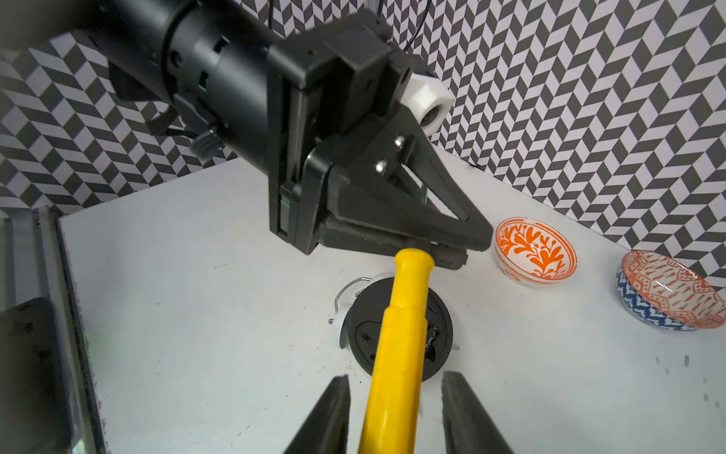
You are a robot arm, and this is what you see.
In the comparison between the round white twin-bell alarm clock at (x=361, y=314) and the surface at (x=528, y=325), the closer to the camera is the round white twin-bell alarm clock at (x=361, y=314).
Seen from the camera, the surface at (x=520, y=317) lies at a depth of 35 centimetres.
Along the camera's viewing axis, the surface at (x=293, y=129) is 9 centimetres out.
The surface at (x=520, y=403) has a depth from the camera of 28 centimetres.
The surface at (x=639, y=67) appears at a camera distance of 36 centimetres.
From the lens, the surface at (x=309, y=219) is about 11 centimetres away.
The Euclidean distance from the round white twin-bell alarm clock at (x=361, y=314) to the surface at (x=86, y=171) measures 51 centimetres.
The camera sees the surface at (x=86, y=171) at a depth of 41 centimetres.
